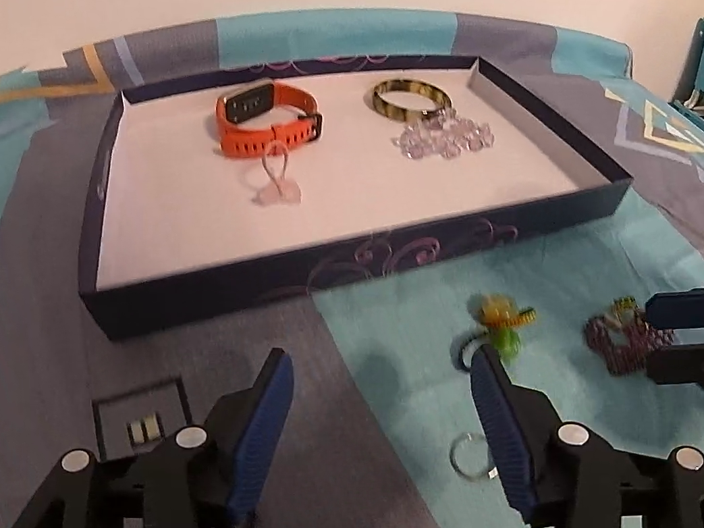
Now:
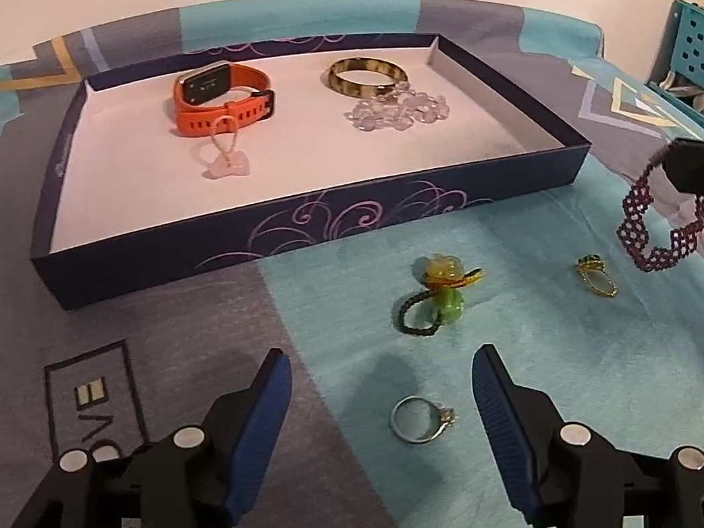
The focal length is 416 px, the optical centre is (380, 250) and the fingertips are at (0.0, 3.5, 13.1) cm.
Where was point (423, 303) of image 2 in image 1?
[480, 343]
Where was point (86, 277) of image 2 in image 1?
[137, 312]
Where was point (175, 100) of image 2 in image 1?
[218, 119]
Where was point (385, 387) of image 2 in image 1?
[446, 426]
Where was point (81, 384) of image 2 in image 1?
[134, 421]
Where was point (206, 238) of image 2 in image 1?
[263, 274]
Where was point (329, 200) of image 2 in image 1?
[392, 238]
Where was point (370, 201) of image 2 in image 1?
[429, 238]
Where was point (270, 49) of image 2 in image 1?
[313, 68]
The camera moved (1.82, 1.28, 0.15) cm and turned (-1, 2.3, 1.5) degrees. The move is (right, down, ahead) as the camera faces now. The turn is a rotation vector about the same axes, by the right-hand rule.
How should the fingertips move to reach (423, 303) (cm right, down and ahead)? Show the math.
Match in image 1: (480, 343)
Lens distortion: too large to triangulate
Depth ≈ 16.9 cm
Right of the camera = (x - centre x) · depth / focal length = (423 - 380) · 16.9 / 416 = 1.7 cm
Down from the camera = (y - centre y) · depth / focal length = (303 - 250) · 16.9 / 416 = 2.2 cm
Offset = (right, down, depth) - fingertips = (1.7, 2.2, 16.9) - (0.0, 3.5, 13.1) = (1.7, -1.3, 3.8) cm
Between the fingers? no
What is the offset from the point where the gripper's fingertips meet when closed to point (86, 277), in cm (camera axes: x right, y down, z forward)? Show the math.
Match in image 1: (137, 312)
Lens distortion: too large to triangulate
Depth ≈ 13.2 cm
Right of the camera ≈ -11.4 cm
Down from the camera ≈ 1.1 cm
Offset = (right, down, depth) - fingertips = (-11.4, 1.1, 13.2) - (0.0, 3.5, 13.1) = (-11.4, -2.4, 0.1) cm
Between the fingers? no
